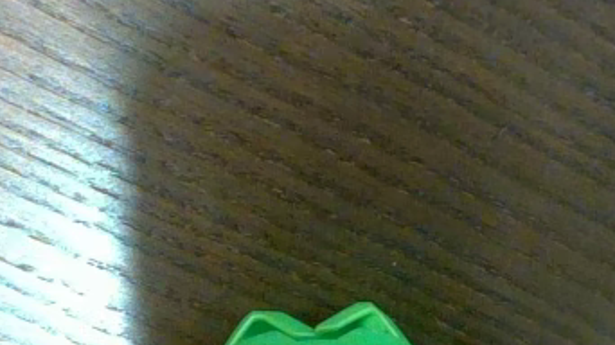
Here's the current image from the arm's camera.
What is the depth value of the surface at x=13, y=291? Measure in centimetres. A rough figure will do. 9 cm
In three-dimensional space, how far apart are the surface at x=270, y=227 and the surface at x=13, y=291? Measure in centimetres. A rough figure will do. 4 cm
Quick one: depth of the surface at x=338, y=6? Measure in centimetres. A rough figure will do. 7 cm
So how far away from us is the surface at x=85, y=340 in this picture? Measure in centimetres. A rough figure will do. 9 cm
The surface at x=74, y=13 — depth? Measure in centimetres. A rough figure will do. 8 cm
